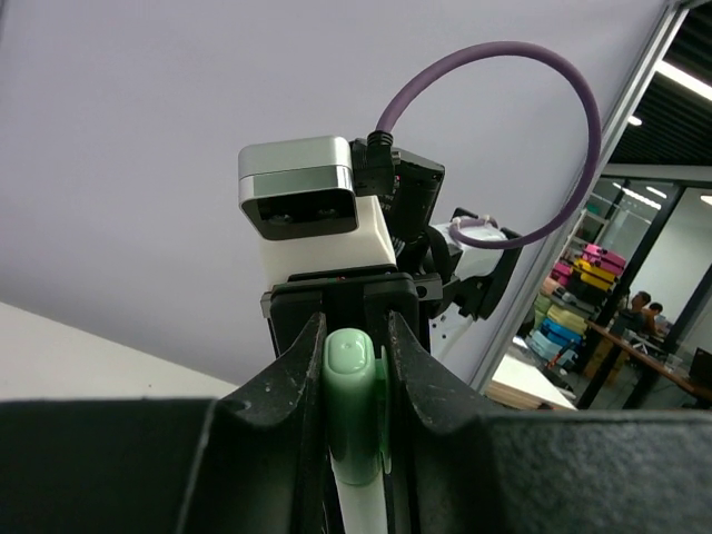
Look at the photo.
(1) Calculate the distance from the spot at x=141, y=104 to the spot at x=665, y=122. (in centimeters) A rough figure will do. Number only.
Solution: 474
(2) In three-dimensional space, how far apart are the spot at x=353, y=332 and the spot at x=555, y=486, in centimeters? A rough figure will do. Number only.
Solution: 9
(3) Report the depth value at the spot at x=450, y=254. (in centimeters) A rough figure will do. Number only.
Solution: 35
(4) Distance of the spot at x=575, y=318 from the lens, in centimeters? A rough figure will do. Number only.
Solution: 433
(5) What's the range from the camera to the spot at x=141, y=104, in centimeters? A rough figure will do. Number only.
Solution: 73
